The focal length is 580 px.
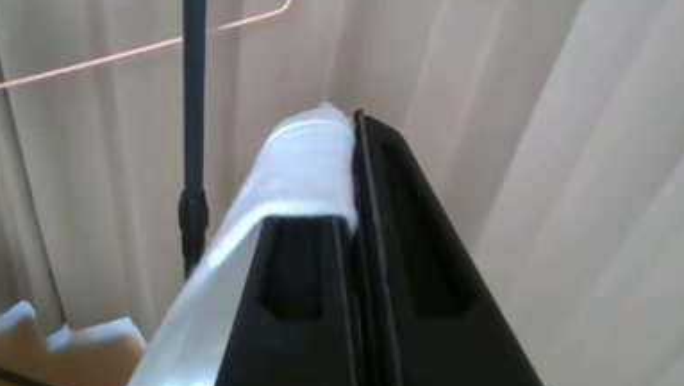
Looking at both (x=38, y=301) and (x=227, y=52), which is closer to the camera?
(x=227, y=52)

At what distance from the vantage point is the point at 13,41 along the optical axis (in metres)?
0.851

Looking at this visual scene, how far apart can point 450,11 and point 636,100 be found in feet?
0.827

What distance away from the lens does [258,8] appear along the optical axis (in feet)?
2.463

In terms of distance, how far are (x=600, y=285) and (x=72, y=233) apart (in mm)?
972

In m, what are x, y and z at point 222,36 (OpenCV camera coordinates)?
(-0.166, -0.216, 0.787)

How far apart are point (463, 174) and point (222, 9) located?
1.359 feet

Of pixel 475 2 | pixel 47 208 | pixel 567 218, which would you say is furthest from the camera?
pixel 47 208

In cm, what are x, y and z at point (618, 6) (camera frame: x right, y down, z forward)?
(30.8, -20.9, 65.9)

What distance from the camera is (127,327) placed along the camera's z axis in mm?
1417

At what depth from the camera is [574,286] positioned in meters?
0.969

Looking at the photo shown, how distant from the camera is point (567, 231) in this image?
2.924 feet

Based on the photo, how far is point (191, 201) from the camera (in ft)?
2.052

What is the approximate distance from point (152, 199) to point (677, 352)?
94.3 centimetres

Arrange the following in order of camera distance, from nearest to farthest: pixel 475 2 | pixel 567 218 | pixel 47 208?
pixel 475 2, pixel 567 218, pixel 47 208

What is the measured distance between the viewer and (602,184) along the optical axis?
2.698 ft

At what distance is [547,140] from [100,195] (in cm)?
79.1

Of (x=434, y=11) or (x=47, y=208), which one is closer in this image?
(x=434, y=11)

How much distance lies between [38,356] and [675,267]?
1.323m

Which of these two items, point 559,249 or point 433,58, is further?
point 559,249

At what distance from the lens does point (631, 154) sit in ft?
2.564

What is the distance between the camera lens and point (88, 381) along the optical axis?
1333 millimetres

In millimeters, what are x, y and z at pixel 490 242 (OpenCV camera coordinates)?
(230, 76, 933)
